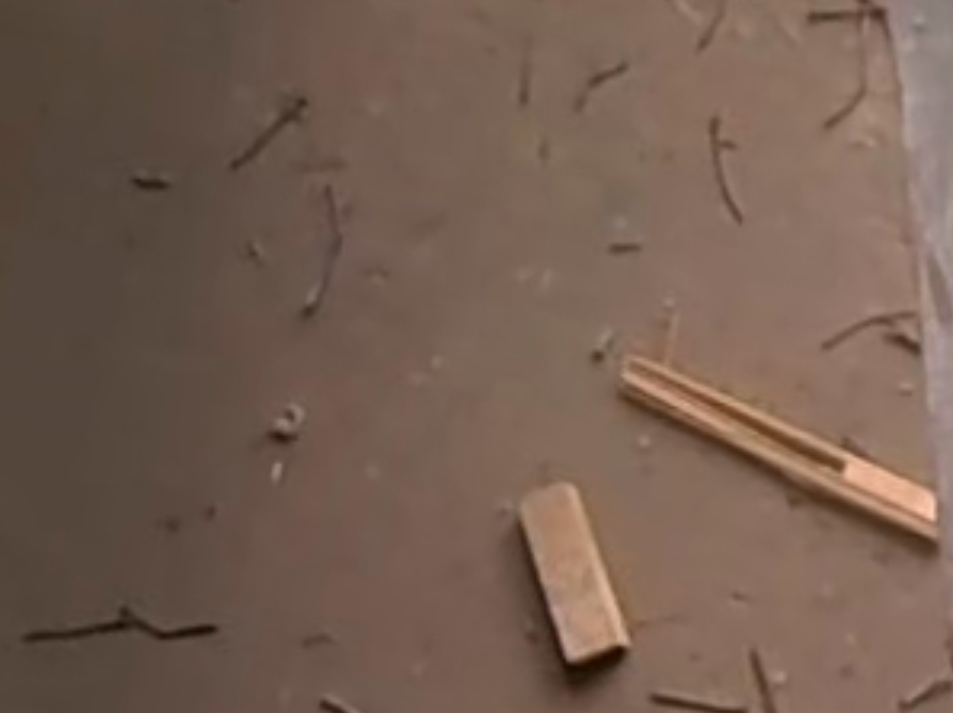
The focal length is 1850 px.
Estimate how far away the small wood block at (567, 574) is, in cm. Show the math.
Edge pixels: (542, 486), (600, 660)
Physical size ≈ 12.0 cm
Apparent size = √((600 − 542)² + (660 − 486)²) = 183 px
Distance from the camera = focal length × physical size / apparent size = 1850 × 12.0 / 183 = 121.3 cm
